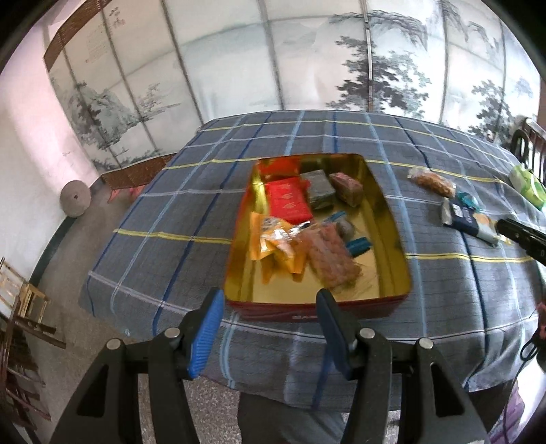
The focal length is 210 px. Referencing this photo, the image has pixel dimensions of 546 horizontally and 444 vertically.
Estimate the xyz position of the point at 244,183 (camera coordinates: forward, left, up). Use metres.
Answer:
(0.371, 0.044, 0.094)

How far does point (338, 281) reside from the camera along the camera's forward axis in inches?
8.16

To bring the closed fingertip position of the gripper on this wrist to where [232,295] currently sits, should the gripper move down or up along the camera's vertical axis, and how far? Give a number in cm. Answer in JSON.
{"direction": "down", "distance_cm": 2.5}

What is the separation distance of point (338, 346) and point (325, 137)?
477 mm

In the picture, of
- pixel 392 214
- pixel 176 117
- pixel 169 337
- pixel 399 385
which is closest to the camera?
pixel 169 337

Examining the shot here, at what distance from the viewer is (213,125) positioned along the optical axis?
647 millimetres

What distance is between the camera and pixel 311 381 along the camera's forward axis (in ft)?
0.527

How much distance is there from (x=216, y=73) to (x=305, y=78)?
487 millimetres

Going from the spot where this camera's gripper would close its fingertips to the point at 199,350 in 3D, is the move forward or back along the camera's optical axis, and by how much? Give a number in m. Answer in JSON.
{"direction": "back", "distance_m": 0.059}

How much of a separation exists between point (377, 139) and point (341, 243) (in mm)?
356

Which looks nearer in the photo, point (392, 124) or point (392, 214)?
point (392, 214)

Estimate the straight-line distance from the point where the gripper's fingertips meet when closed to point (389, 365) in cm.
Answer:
8.9

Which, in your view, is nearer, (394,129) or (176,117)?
(394,129)

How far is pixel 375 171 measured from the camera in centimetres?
33.6

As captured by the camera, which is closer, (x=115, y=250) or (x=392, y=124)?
(x=115, y=250)

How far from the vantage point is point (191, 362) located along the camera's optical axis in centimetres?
6.4

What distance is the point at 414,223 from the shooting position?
250 mm

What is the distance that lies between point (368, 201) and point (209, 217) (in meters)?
0.250

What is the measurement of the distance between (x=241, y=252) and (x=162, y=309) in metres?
0.131

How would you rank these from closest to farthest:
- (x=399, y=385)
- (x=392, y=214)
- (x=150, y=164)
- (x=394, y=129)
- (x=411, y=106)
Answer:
(x=399, y=385)
(x=392, y=214)
(x=394, y=129)
(x=411, y=106)
(x=150, y=164)

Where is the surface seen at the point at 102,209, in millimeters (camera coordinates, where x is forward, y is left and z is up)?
(1813, 1897, 291)

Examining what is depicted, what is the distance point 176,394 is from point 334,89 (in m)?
1.209

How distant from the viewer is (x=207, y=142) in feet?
1.797

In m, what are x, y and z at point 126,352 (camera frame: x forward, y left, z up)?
(0.061, 0.059, -0.048)

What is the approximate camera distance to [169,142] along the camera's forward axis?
1298mm

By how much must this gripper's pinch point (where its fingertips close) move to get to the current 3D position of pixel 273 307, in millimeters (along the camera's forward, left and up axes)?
(40, -4, -27)

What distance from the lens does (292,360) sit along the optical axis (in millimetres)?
175
